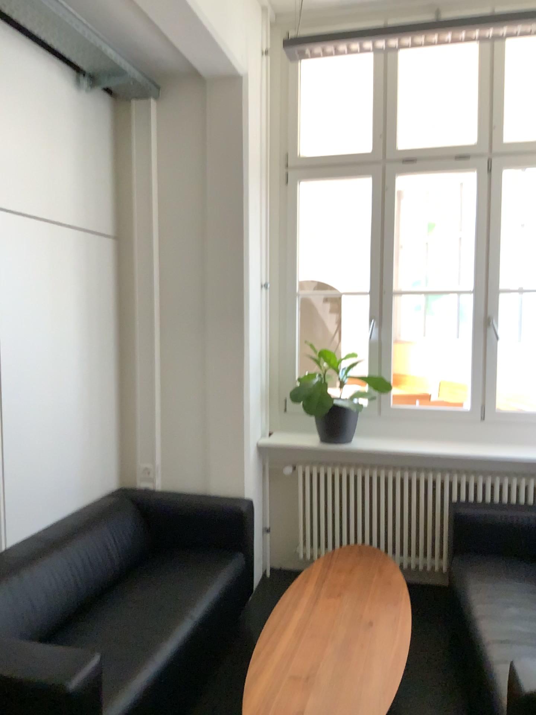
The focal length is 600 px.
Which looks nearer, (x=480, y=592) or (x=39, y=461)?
(x=480, y=592)

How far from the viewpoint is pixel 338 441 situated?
3672 millimetres

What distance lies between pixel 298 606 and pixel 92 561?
94cm

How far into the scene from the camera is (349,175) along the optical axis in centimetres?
381

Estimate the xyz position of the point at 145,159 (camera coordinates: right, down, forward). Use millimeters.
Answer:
(-710, -1110, 3484)

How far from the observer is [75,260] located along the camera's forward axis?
3.17m

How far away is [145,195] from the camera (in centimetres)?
349

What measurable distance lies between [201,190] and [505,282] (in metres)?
1.91

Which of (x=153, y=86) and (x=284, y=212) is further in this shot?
(x=284, y=212)

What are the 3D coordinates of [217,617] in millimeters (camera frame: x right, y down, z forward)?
(-237, 1290, 2881)

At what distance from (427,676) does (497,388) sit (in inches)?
67.9

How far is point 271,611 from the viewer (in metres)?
2.62

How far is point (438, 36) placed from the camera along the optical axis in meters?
2.33

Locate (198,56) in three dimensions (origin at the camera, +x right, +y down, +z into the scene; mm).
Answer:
(-367, -1568, 3189)

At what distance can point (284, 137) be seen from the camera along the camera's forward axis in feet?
12.7

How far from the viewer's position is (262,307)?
394 centimetres

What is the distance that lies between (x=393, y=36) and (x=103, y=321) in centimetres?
213

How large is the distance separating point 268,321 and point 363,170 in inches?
44.6

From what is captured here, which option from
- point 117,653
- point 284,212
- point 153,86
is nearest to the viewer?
point 117,653

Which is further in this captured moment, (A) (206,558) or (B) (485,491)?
(B) (485,491)

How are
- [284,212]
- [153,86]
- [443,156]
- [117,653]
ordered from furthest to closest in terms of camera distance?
[284,212] > [443,156] > [153,86] > [117,653]

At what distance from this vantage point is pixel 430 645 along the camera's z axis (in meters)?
2.92

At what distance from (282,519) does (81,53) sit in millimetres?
2892
